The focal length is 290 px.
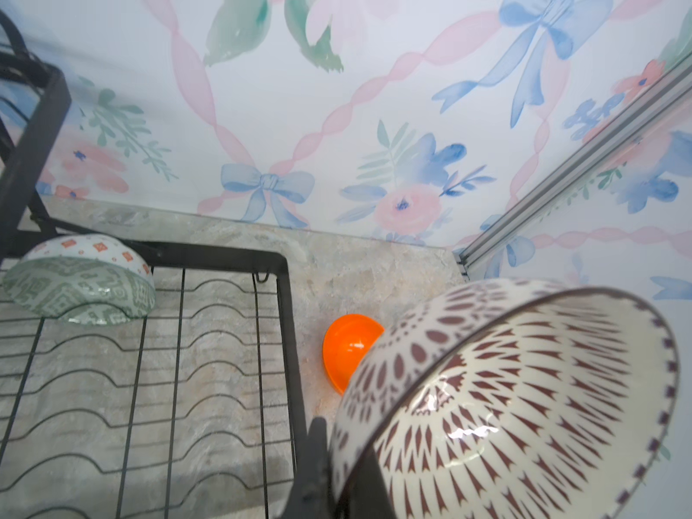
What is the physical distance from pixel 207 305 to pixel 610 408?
0.378 m

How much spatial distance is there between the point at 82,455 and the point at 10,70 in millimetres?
289

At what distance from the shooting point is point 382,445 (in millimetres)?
118

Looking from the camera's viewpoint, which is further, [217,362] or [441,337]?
[217,362]

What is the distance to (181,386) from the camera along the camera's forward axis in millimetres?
310

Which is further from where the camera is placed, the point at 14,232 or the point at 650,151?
the point at 650,151

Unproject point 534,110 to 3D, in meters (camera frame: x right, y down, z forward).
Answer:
(0.284, -0.209, 0.454)

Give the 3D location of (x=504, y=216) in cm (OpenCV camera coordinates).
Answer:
(34.2, -8.5, 64.4)

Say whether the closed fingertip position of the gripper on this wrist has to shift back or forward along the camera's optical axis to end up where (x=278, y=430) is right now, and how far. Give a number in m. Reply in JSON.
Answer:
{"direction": "forward", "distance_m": 0.234}

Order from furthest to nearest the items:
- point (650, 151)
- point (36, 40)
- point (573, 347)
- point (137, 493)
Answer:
point (650, 151) → point (36, 40) → point (137, 493) → point (573, 347)

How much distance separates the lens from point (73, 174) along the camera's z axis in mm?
382

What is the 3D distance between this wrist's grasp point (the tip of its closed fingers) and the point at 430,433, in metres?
0.059

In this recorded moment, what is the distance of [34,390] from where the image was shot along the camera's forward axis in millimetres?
260

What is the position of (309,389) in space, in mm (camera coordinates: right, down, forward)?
(-51, 166, 387)

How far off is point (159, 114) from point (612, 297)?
44.0 cm

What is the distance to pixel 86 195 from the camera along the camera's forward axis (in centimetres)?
40.8

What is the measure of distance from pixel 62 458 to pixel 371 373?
34.3cm

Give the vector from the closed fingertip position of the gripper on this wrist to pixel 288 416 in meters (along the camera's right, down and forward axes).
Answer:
(-0.065, 0.122, 0.245)

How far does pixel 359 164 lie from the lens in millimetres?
469

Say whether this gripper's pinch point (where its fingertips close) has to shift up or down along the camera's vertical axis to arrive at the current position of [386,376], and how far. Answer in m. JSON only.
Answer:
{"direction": "up", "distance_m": 0.028}

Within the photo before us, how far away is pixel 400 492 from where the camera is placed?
119 millimetres

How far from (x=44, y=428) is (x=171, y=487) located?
12.5 centimetres

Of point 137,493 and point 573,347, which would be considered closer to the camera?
point 573,347

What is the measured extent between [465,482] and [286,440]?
0.255 metres

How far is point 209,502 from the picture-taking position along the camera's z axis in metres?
0.284

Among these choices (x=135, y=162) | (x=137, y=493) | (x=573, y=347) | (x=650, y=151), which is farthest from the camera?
(x=650, y=151)

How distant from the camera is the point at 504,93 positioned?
0.422 meters
